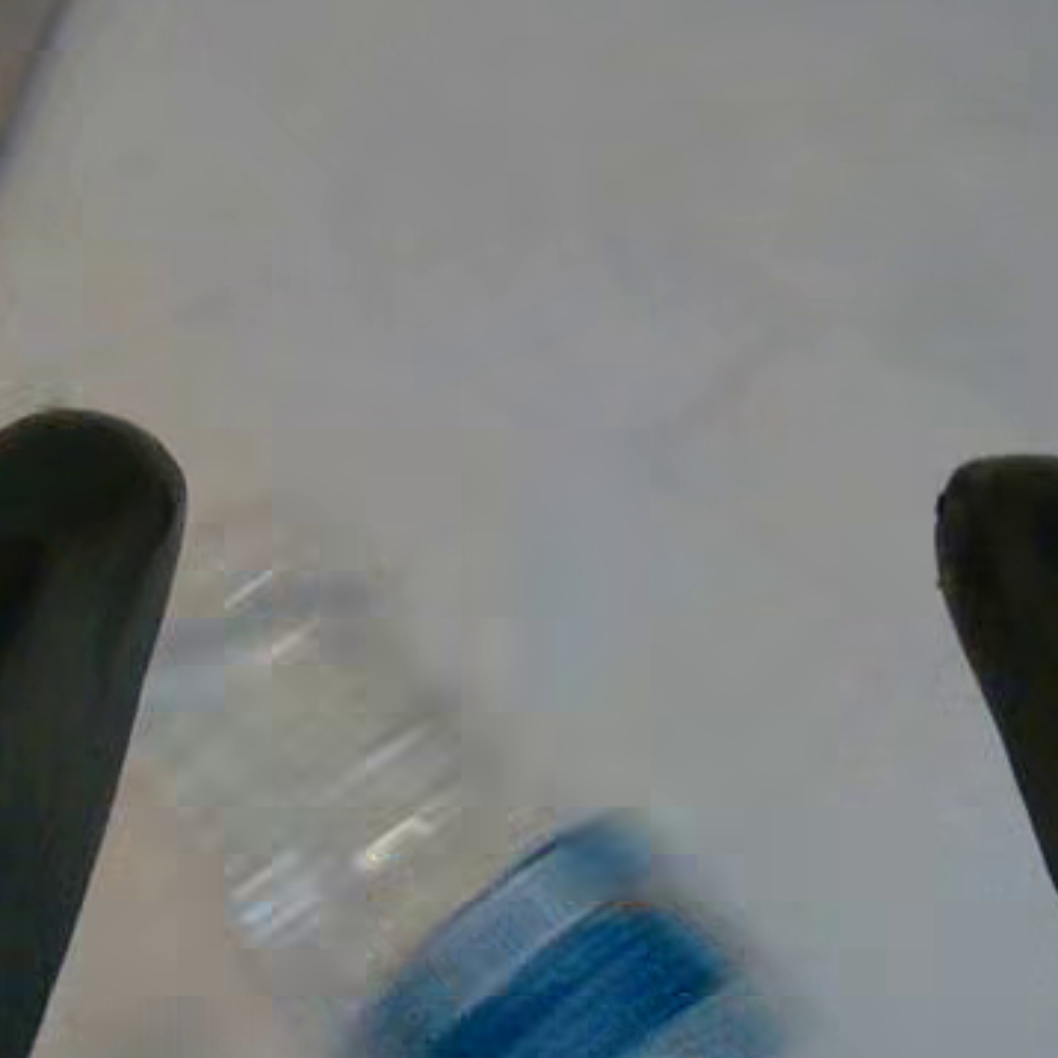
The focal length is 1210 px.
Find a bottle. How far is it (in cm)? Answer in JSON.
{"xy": [456, 935], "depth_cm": 19.5}
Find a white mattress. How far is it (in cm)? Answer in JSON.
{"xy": [562, 175], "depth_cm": 47.7}
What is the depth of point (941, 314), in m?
0.423
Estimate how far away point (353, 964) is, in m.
0.242
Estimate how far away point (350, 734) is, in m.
0.284
